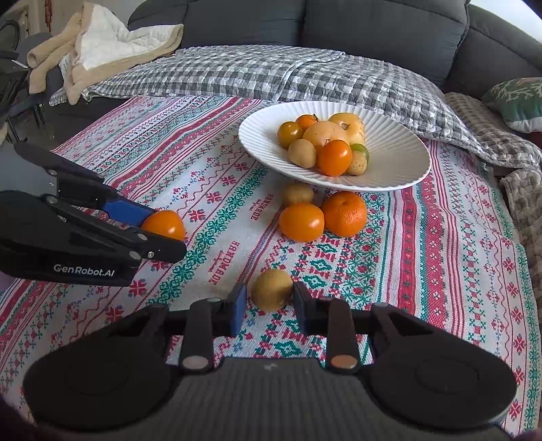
### Along the viewing direction, how far away is the spot at x=373, y=95?
35.5 cm

### What distance is there between the spot at x=373, y=95 and the spot at x=447, y=394?
43.5 cm

### How far off is the spot at x=145, y=247 from the spot at x=440, y=206?
27.9 cm

### Based on this photo, what's the distance between the spot at x=416, y=82 and the spot at x=295, y=229?
64.0 cm

### How far into the scene is the spot at x=295, y=229, counting from the camera?
19.0 cm

### distance from camera to the spot at x=447, y=394?
3.6 cm

### In this picture, how far from the camera is the spot at x=145, y=247?
13.9 cm

